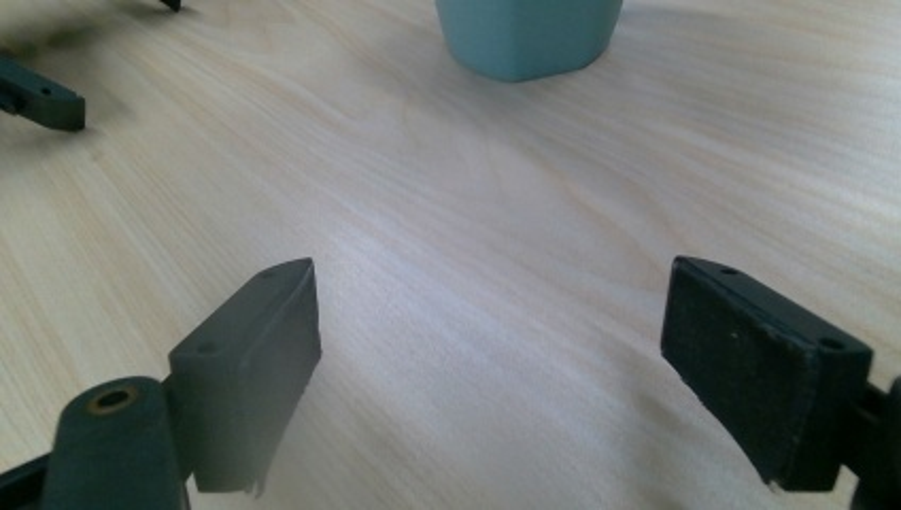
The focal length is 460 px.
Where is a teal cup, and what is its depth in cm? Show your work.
Pixel: (521, 39)
Edge pixels: (447, 40), (608, 40)
Size in the image = 608 − 447 = 161 px
True size ≈ 6.3 cm
Depth = focal length × true size ÷ size in the image = 460 × 6.3 ÷ 161 = 18.0 cm
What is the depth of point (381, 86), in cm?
19.2
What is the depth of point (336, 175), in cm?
16.8
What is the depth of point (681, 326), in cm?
9.0
